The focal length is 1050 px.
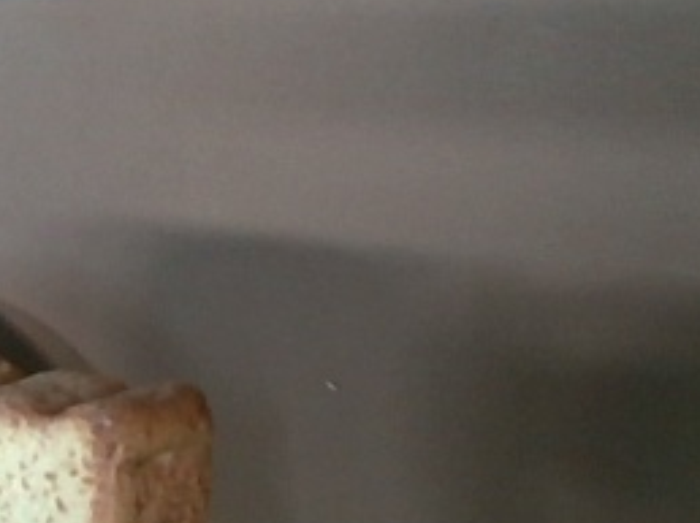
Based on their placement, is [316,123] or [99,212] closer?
[316,123]

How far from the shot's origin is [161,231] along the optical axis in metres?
0.358

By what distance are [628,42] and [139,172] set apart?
16.9cm

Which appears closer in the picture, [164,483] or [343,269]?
[164,483]

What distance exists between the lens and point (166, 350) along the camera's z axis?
373 mm

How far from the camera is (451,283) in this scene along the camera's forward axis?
0.981ft

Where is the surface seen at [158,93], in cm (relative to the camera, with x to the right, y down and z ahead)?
(-6.3, -5.5, 34.0)

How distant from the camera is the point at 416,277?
305mm

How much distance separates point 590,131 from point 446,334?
72 millimetres

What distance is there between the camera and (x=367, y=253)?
311 mm

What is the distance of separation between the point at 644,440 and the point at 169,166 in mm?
168

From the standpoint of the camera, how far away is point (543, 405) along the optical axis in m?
0.293

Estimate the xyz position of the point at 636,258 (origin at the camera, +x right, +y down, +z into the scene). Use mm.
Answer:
(68, -1, 268)

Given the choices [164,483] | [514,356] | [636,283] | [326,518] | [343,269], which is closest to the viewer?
[164,483]

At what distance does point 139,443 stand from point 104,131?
0.738 feet

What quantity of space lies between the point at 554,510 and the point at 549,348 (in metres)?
0.047

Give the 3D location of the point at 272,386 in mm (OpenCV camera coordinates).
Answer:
(-26, 41, 347)

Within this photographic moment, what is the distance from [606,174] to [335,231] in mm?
84

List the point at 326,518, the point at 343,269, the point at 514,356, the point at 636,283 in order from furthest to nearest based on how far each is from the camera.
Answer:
the point at 326,518
the point at 343,269
the point at 514,356
the point at 636,283

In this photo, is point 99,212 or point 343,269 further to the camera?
point 99,212

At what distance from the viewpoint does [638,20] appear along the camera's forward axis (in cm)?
25.1

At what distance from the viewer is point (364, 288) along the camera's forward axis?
316 mm

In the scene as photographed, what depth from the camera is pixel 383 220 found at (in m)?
0.305
